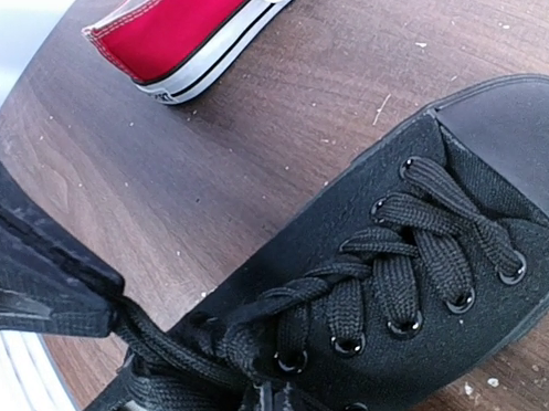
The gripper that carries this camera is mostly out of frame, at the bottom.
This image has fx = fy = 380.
Q1. How far apart sideways are the gripper tips and the red shoe at pixel (177, 33), and in what direction in cm?
A1. The sideways correction needed to align the end effector with the red shoe at pixel (177, 33) is 5.3 centimeters left.

Q2. tool tip to the black shoe at pixel (458, 227), distance please
Give it in cm.
A2. From the end effector fingertips to the black shoe at pixel (458, 227) it is 6.9 centimeters.

Q3. Question for the scene: gripper goes 8 centimeters ahead in its facing direction — is the red shoe at pixel (177, 33) still beyond it?
A3. Yep

